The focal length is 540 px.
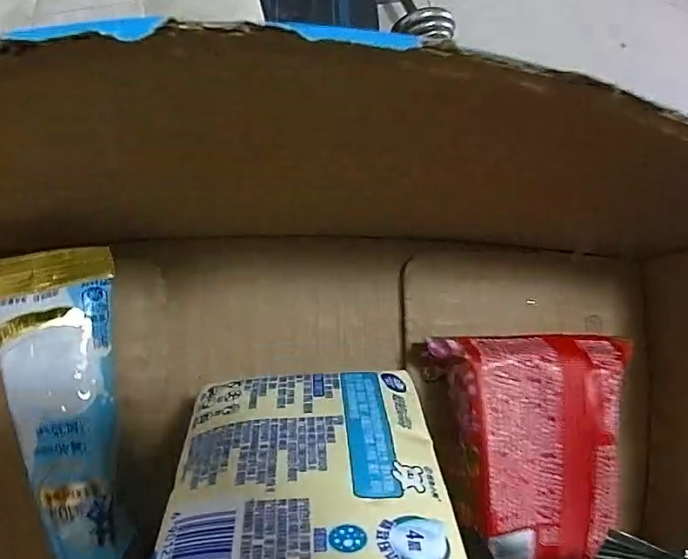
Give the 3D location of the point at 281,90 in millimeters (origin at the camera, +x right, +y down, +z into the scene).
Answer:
(-11, -35, 94)

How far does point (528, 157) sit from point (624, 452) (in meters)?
0.152

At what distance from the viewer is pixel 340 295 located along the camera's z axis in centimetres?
18.6

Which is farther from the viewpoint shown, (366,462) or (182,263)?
(182,263)

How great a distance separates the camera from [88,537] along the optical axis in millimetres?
129

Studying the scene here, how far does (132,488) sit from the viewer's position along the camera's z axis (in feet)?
0.517

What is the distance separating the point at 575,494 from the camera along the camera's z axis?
0.157m

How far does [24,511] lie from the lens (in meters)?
0.148

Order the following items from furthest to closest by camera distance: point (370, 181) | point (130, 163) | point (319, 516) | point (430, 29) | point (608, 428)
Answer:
1. point (430, 29)
2. point (608, 428)
3. point (370, 181)
4. point (130, 163)
5. point (319, 516)

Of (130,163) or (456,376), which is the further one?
(456,376)

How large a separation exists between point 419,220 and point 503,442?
0.248 feet

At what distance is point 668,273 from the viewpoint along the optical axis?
7.98 inches

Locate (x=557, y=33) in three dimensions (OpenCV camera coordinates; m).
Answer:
(0.552, -0.666, 1.218)

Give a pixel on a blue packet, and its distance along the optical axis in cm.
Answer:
(57, 412), 13.1 cm

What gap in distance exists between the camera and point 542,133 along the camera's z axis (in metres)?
0.111

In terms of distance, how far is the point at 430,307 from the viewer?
0.193m

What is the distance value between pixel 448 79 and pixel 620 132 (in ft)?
0.148

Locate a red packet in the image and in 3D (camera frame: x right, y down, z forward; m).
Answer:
[544, 438], at (0.066, 0.049, 0.160)

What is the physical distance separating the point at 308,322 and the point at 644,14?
1778mm
